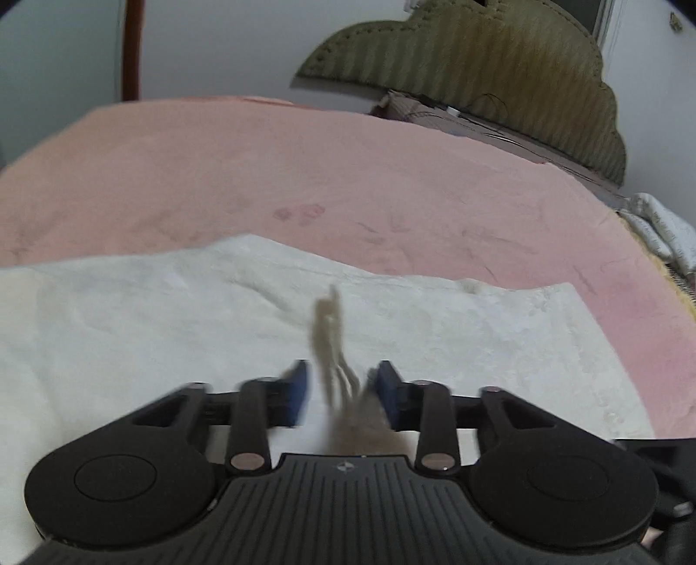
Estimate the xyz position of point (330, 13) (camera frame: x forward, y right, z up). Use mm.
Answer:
(957, -28, 1129)

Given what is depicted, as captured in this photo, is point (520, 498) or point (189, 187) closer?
point (520, 498)

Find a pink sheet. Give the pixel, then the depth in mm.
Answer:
[217,174], 316 mm

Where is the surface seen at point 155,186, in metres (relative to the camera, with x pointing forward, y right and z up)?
(0.277, -0.185, 0.102)

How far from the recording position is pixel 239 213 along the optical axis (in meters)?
0.276

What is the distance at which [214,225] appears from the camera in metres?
0.257

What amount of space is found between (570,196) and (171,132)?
80.1cm

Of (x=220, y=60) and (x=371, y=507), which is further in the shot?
(x=220, y=60)

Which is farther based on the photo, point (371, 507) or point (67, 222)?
point (67, 222)

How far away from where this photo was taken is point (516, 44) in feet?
3.280

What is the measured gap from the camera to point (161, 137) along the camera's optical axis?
0.360 meters

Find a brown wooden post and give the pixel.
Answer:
(130, 48)

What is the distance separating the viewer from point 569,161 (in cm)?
147.7

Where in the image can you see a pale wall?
(217, 48)

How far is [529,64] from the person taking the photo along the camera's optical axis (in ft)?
3.508

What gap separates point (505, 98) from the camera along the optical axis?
1.217 m

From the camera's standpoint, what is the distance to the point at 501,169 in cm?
55.1

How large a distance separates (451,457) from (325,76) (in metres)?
1.433

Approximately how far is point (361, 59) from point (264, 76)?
0.426 meters

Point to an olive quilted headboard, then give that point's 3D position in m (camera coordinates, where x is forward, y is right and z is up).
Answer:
(500, 65), at (1.091, 0.769, 1.045)

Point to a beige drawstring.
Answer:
[329, 330]

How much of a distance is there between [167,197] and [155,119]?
0.272 m
